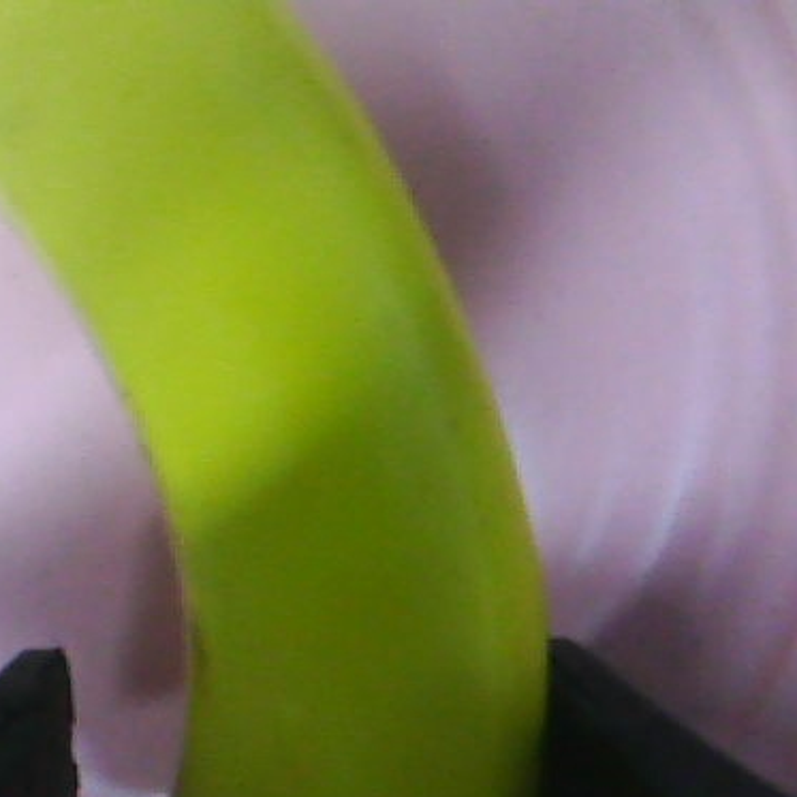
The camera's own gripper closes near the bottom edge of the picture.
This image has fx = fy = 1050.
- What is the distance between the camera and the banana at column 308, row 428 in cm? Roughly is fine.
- 9cm
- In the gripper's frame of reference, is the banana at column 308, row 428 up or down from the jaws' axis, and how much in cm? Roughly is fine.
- 4cm up
